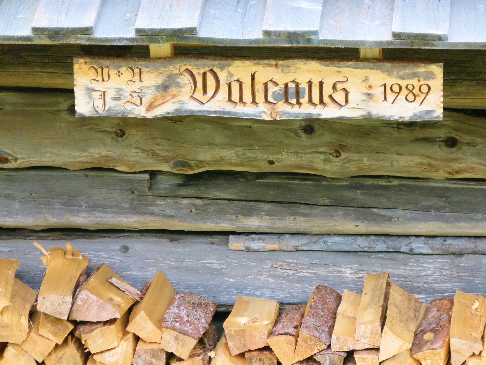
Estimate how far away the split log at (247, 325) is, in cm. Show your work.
Edge pixels: (239, 295), (239, 353)
Actual size ≈ 16.1 cm
Size in the image = 353 − 295 = 58 px
Focal length ≈ 3360 px
Distance = focal length × actual size ÷ size in the image = 3360 × 16.1 ÷ 58 = 932.7 cm
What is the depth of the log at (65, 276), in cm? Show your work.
Edge pixels: (68, 242), (57, 318)
Actual size ≈ 20.6 cm
Size in the image = √((68 − 57)² + (318 − 242)²) = 77 px
Distance = focal length × actual size ÷ size in the image = 3360 × 20.6 ÷ 77 = 898.9 cm
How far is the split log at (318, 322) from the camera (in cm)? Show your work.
Edge pixels: (320, 285), (301, 360)
Actual size ≈ 20.9 cm
Size in the image = √((320 − 301)² + (360 − 285)²) = 77 px
Distance = focal length × actual size ÷ size in the image = 3360 × 20.9 ÷ 77 = 912.0 cm
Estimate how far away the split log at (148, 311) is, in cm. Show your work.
Edge pixels: (162, 271), (140, 338)
Actual size ≈ 19.7 cm
Size in the image = √((162 − 140)² + (338 − 271)²) = 71 px
Distance = focal length × actual size ÷ size in the image = 3360 × 19.7 ÷ 71 = 932.3 cm
